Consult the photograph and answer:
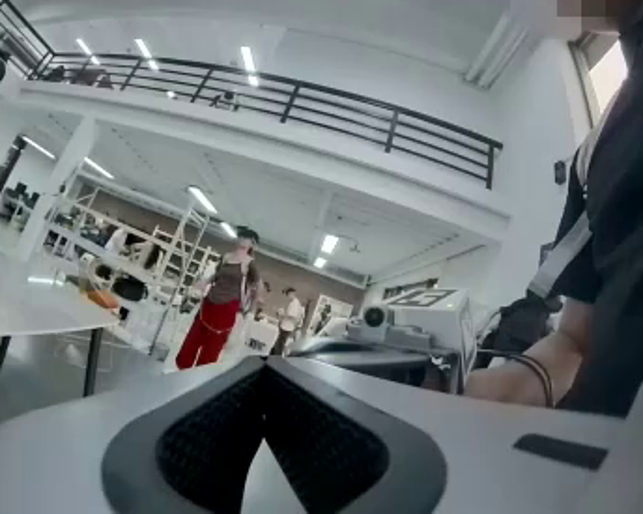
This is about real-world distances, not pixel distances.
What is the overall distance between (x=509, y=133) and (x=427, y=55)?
65.37 inches

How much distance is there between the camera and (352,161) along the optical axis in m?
2.858

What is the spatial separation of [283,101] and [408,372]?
11.833 feet

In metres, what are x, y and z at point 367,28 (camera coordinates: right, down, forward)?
(0.844, -3.352, 3.472)

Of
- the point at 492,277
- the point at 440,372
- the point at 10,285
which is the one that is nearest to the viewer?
the point at 440,372

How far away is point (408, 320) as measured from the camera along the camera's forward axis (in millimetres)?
251

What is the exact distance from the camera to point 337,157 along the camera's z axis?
2.856 meters

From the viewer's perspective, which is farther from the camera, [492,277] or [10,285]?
[492,277]

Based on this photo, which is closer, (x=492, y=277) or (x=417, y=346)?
(x=417, y=346)

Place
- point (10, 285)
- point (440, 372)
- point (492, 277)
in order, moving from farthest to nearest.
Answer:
1. point (492, 277)
2. point (10, 285)
3. point (440, 372)

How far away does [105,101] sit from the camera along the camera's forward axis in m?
2.729

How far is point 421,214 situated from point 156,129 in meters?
3.180

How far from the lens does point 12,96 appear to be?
8.141 feet

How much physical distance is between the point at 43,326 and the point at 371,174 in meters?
2.870

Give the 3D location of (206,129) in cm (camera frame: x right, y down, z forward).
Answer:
(-127.6, -144.5, 279.9)

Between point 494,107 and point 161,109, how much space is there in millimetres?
4469

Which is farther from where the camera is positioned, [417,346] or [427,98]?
[427,98]

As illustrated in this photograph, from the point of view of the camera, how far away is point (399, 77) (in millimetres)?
3487

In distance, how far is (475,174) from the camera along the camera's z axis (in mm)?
3193

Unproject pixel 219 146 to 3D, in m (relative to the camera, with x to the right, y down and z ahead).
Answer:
(-1.092, -1.207, 2.778)

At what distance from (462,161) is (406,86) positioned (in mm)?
1287

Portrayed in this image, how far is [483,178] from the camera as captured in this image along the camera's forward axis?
3191mm

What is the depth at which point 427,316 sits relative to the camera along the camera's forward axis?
0.787ft
